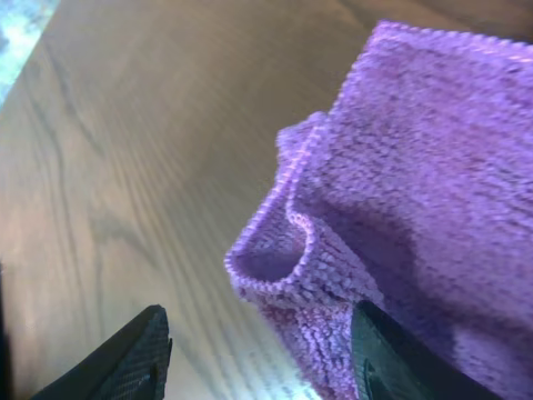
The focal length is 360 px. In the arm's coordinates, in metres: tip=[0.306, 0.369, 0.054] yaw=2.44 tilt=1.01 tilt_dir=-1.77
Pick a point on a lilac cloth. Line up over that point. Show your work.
Lilac cloth: at (435, 211)
Spot straight below the gripper: (267, 332)
Error right in the image ~ 0.046 m
Error up in the image ~ 0.028 m
Image right, in the arm's axes = (cos(yaw), sin(yaw)) = (cos(2.44), sin(2.44)) = (-0.764, 0.645)
Image up, in the arm's axes = (-sin(yaw), cos(yaw)) = (-0.645, -0.764)
Move = error right * image right + error up * image up = 0.046 * (-0.764, 0.645) + 0.028 * (-0.645, -0.764) = (-0.053, 0.008) m
Goal = tip + move = (0.306, 0.369) + (-0.053, 0.008) = (0.253, 0.377) m
Length of the move = sqrt((-0.053)**2 + 0.008**2) = 0.054 m
Lined up before moving (within 0.02 m)? 0.054 >= 0.02, so no
